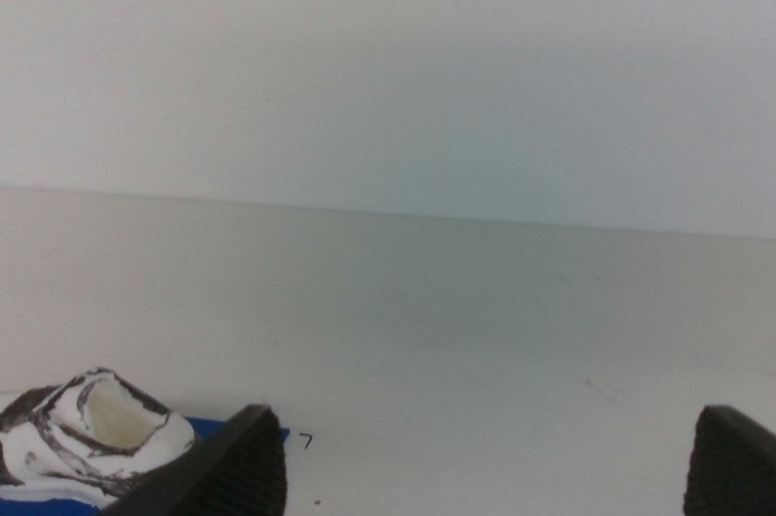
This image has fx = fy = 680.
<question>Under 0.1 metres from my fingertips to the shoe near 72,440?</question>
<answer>no</answer>
